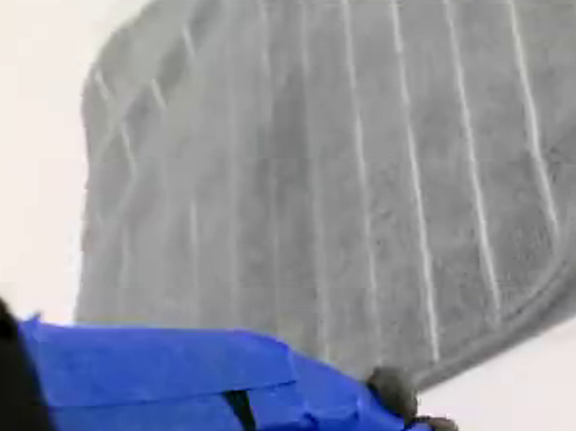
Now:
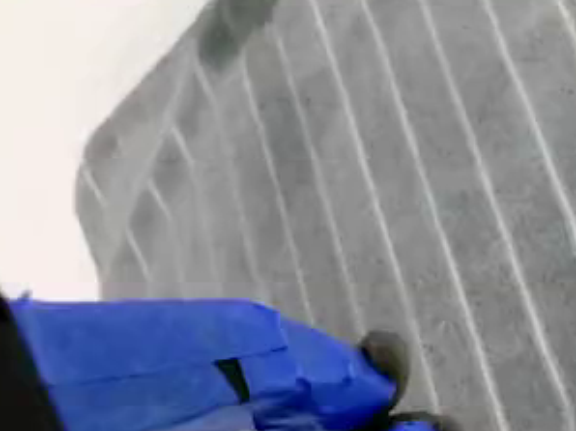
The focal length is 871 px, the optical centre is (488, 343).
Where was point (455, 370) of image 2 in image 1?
[397, 260]
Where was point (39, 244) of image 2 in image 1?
[44, 137]
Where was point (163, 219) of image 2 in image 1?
[158, 112]
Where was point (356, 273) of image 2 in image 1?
[324, 167]
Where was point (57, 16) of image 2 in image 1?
out of view
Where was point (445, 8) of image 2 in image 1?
out of view
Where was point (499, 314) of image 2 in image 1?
[448, 206]
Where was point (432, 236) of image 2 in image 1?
[400, 132]
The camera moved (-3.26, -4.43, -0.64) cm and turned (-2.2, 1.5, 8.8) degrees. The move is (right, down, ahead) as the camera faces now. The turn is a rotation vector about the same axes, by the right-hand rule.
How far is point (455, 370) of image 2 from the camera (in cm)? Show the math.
Same point in image 1: (397, 260)
Lens distortion: small
Without the rotation = (397, 260) rotated by (2.2, -1.5, -8.8) degrees = (359, 243)
Disparity in y = 243 - 370 = -127 px
Pixels from centre = 243 - 343 = -100 px
Depth = (focal length * move down - pixels from centre * move ahead) / disparity = (871 * (-4.43) - (-100) * (-0.64)) / (-127) = (-3858.53 - 64) / (-127) = -3922.53 / (-127) = 30.9 cm
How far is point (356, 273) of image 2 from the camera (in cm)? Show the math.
Same point in image 1: (324, 167)
Lens distortion: small
Without the rotation = (324, 167) rotated by (2.2, -1.5, -8.8) degrees = (271, 160)
Disparity in y = 160 - 273 = -113 px
Pixels from centre = 160 - 343 = -183 px
Depth = (focal length * move down - pixels from centre * move ahead) / disparity = (871 * (-4.43) - (-183) * (-0.64)) / (-113) = (-3858.53 - 117.12) / (-113) = -3975.65 / (-113) = 35.2 cm
